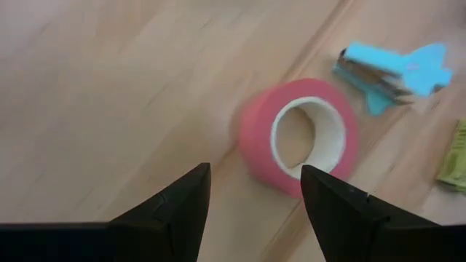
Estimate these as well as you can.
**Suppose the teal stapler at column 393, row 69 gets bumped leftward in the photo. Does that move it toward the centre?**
yes

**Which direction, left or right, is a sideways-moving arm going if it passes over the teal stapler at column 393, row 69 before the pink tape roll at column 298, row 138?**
left

